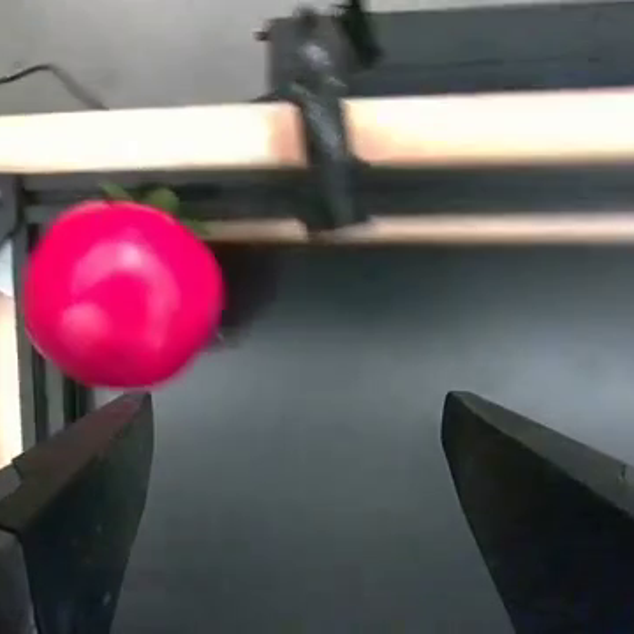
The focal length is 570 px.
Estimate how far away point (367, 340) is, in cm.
22.7
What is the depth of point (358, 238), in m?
0.223
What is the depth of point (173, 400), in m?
0.243
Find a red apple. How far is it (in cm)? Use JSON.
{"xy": [120, 293], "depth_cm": 18.1}
